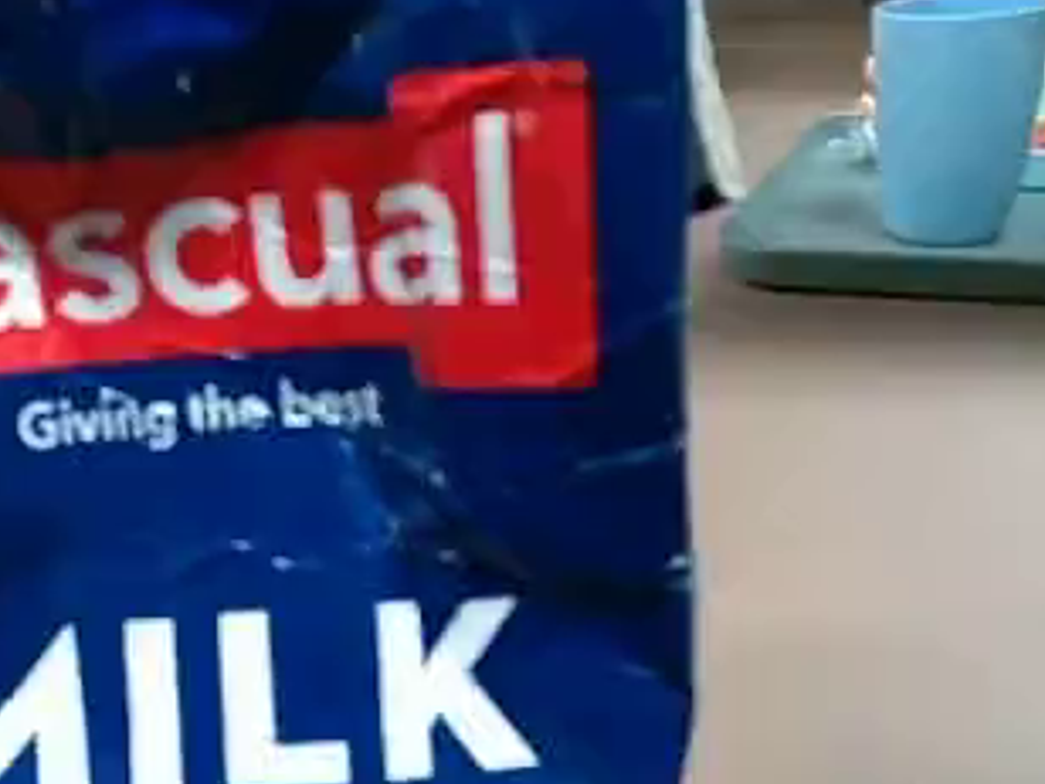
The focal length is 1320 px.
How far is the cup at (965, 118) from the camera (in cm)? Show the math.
Actual size ~ 6.7 cm
Opposite edges: (877, 118), (1033, 118)
Size in the image = 1033 - 877 = 156 px
Distance = focal length * actual size / size in the image = 1320 * 6.7 / 156 = 56.7 cm
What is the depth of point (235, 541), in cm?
7.6
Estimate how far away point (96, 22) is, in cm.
6.7
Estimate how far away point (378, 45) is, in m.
0.069
